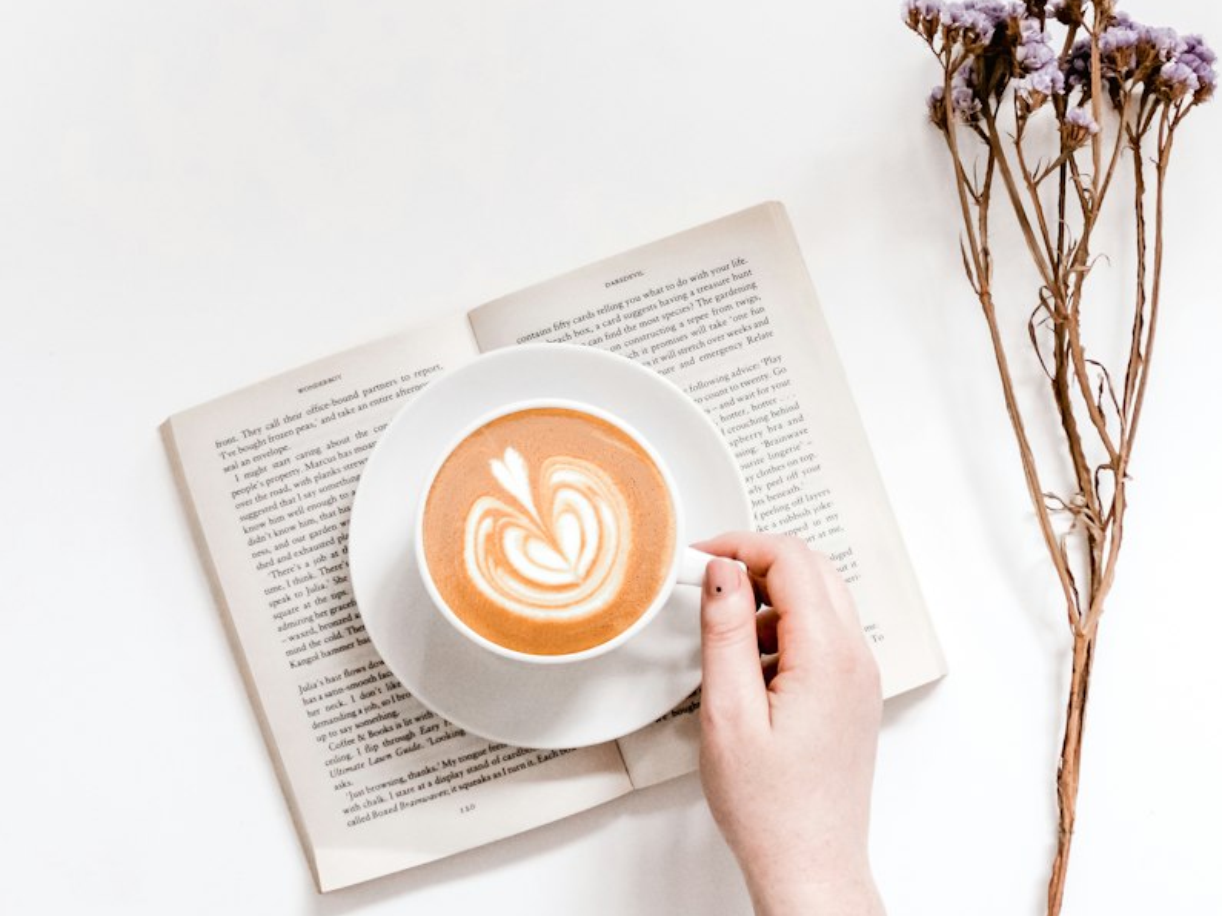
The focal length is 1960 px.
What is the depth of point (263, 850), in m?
0.767
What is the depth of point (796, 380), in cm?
77.8
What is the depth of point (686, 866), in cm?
76.5
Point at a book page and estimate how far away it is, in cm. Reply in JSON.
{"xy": [761, 411], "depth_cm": 77.8}
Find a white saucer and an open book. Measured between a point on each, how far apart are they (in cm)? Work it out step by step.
White saucer: pixel (477, 669), depth ≈ 75.1 cm
Open book: pixel (329, 438), depth ≈ 77.5 cm
Difference in the image plane ≈ 10.7 cm
Depth difference = 77.5 - 75.1 = 2.4 cm
Total distance = √(difference in the image plane² + depth difference²) = √(10.7² + 2.4²) = 11.0 cm
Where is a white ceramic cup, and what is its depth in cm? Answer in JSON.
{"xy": [677, 561], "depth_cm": 71.2}
